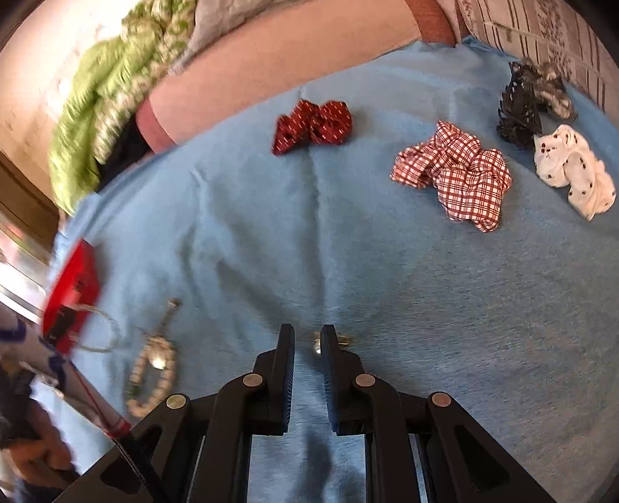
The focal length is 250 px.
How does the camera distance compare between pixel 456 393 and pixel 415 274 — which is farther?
pixel 415 274

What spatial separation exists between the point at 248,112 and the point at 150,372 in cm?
44.0

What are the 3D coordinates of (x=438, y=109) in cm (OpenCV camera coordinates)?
(13.9, -15.6, 21.1)

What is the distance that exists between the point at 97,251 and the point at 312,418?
52.5cm

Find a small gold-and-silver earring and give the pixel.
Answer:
(318, 345)

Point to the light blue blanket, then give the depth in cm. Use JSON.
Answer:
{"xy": [390, 271], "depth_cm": 14.5}

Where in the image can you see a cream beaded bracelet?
(153,377)

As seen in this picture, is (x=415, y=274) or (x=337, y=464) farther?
(x=415, y=274)

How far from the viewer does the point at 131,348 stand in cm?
19.2

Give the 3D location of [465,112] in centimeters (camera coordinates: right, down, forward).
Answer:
(16.5, -15.1, 19.5)

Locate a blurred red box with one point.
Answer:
[72,287]

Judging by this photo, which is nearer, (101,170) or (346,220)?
(346,220)

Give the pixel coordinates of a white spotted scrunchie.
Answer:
[574, 170]

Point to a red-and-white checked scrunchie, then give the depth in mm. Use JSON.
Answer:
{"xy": [457, 174], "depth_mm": 127}

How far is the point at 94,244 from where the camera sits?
0.403m

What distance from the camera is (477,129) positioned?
177 millimetres

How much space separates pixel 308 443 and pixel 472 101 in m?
0.349

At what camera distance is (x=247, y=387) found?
70mm

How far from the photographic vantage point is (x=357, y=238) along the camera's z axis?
0.548 feet

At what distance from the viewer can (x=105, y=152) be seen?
49.6 cm

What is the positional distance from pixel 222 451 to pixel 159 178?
490 millimetres

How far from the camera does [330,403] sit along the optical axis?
7.0cm

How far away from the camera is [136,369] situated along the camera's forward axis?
16.8cm
